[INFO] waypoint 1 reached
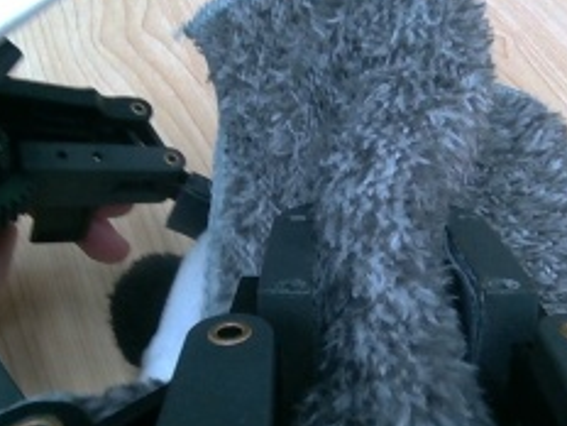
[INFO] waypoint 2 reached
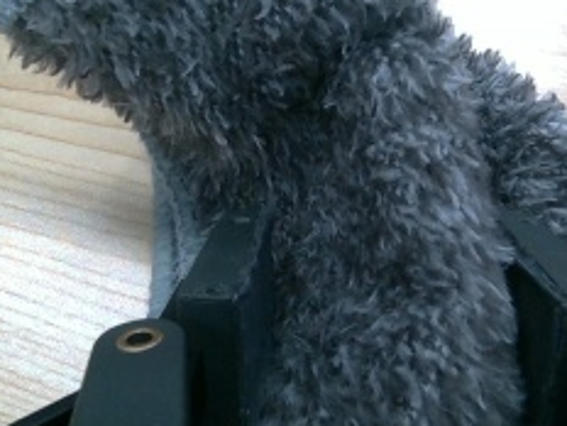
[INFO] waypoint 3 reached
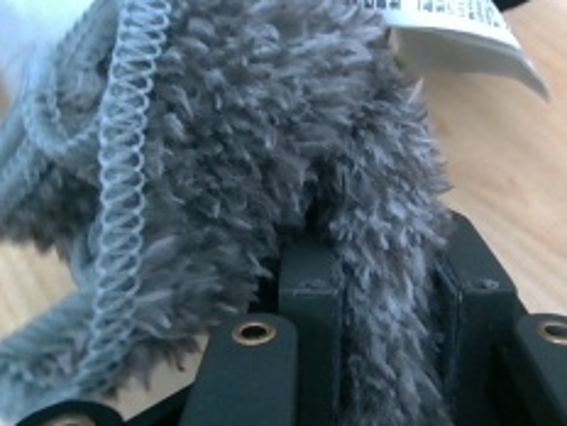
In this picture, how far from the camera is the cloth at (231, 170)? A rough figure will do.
3 in

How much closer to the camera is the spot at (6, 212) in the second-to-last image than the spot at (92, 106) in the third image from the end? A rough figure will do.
2 in

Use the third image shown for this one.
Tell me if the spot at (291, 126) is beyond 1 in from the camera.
yes

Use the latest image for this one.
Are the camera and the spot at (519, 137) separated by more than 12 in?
no

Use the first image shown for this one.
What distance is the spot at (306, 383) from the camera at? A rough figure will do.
3 in

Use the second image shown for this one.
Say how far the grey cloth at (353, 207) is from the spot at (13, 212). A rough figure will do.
3 in

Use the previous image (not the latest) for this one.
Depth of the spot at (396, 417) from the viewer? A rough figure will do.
3 in

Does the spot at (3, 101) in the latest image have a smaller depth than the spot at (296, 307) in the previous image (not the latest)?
no

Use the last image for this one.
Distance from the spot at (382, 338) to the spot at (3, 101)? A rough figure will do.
8 in

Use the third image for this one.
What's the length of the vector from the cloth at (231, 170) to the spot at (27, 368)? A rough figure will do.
2 in

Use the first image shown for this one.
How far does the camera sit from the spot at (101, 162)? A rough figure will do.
7 in

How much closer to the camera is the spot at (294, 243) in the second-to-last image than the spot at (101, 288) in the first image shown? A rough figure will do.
6 in

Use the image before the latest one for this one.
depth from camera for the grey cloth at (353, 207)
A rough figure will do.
3 in

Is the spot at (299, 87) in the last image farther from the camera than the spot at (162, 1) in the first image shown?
no

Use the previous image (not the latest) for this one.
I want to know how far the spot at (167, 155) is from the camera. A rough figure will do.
4 in

